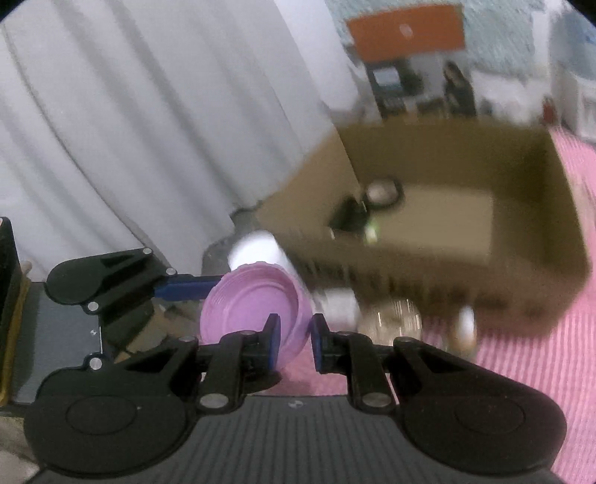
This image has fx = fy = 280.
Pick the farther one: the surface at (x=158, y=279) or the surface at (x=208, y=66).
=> surface at (x=208, y=66)
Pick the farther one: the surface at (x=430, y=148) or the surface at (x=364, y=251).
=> surface at (x=430, y=148)
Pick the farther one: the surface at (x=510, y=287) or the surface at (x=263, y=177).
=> surface at (x=263, y=177)
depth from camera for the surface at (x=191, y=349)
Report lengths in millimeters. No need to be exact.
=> 82
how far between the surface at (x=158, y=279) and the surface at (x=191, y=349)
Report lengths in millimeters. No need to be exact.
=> 97
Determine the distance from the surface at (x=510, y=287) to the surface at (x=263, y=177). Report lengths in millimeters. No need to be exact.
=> 1241
